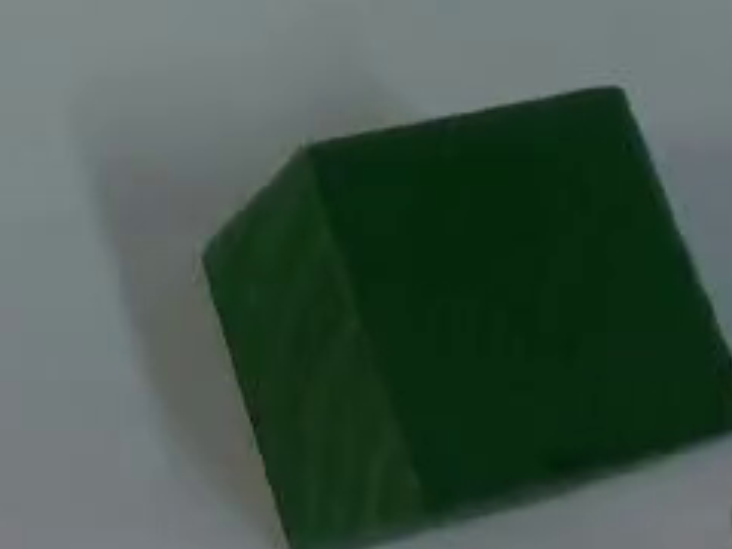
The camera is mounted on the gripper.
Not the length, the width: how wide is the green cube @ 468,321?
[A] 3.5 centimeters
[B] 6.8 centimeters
[B] 6.8 centimeters

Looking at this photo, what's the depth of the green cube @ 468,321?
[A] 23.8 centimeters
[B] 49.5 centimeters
[A] 23.8 centimeters

